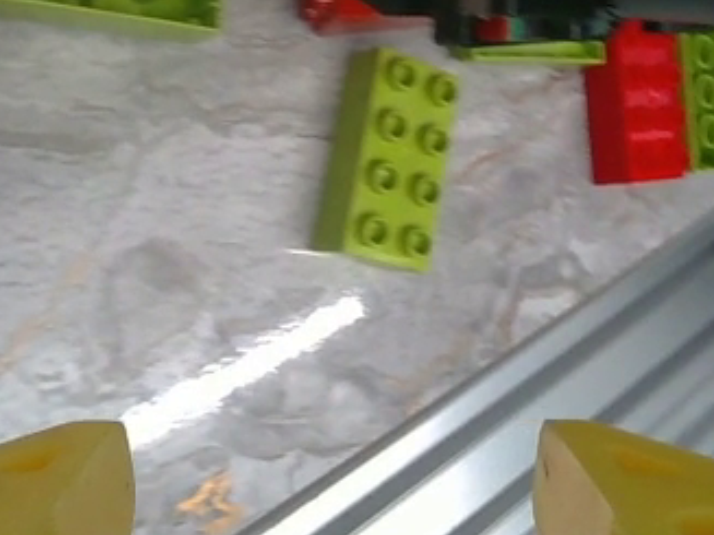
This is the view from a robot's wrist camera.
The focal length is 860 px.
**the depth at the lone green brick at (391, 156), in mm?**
258 millimetres

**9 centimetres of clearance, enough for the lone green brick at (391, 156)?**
Yes

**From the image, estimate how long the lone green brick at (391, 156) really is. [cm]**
6.3 centimetres

